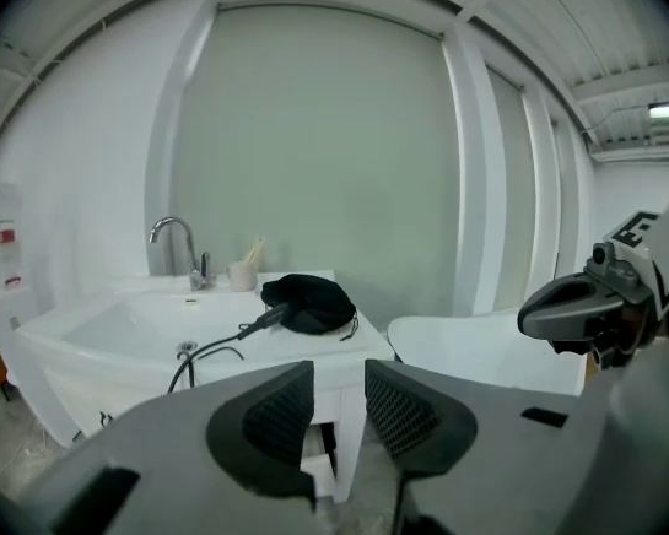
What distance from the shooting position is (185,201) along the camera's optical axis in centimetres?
65.9

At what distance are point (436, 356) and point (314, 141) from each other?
1.013 meters

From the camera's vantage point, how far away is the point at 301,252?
2.649 ft

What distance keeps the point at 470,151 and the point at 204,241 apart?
144.9cm

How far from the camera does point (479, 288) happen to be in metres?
0.861

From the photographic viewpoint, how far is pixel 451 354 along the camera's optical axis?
60.9cm

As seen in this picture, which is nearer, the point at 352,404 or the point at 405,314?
the point at 352,404

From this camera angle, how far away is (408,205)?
34.56 inches

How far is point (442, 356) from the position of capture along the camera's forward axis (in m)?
0.594

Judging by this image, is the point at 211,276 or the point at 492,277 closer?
the point at 211,276

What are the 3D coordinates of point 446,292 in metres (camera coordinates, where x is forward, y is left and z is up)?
(1.024, -0.682, -0.152)

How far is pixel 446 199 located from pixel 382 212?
0.423 meters

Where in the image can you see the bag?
(308, 302)

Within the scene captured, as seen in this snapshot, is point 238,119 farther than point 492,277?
No

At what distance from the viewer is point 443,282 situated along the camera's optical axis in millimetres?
1006

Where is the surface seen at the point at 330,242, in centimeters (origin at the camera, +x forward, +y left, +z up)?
(82.8, 1.7, 11.4)

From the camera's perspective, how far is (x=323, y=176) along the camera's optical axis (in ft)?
2.528

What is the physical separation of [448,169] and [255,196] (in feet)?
3.380
